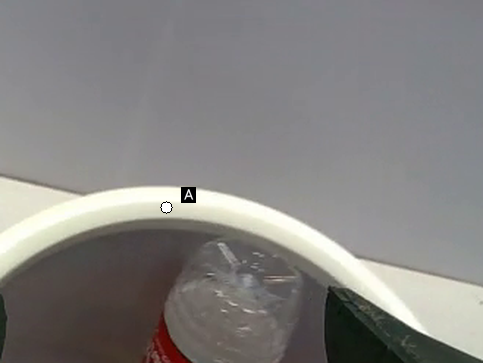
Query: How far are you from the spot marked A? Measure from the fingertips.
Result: The distance separating the spot marked A from the fingertips is 125 millimetres.
